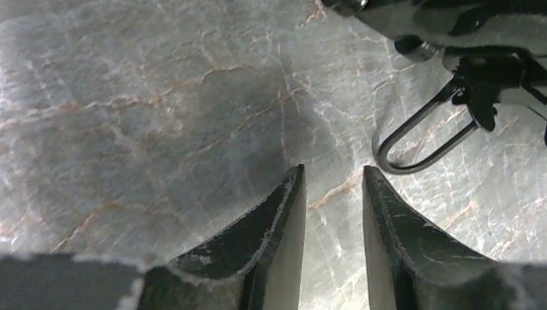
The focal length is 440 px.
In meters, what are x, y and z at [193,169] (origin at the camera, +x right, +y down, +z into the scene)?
(-0.023, 0.004, 0.136)

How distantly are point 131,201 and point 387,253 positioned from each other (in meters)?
0.08

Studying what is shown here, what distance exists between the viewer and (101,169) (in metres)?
0.12

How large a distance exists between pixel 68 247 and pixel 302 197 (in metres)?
0.06

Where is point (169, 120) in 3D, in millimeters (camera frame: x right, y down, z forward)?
(-29, -10, 130)

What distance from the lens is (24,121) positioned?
0.376ft

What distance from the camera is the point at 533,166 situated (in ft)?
0.74

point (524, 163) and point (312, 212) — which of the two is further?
point (524, 163)

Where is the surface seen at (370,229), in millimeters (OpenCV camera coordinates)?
(27, 20, 119)

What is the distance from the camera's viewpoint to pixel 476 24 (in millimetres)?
86

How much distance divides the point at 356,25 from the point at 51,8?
0.09 metres

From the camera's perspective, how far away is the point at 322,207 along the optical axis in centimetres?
16.2

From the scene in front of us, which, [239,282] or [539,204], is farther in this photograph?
[539,204]

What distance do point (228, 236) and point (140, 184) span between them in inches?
1.88

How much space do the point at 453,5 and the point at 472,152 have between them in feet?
0.42

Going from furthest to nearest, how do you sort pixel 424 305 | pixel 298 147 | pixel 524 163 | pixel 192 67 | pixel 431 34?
pixel 524 163 → pixel 298 147 → pixel 192 67 → pixel 431 34 → pixel 424 305

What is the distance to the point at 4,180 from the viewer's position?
4.54 inches

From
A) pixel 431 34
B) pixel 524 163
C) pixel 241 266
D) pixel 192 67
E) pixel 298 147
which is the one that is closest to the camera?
pixel 241 266

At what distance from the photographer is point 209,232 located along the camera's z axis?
14.2 cm

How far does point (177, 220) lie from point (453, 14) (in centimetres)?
9.6

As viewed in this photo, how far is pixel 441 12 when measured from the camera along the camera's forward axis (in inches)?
3.54

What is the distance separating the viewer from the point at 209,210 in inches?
5.56

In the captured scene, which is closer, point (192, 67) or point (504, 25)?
point (504, 25)
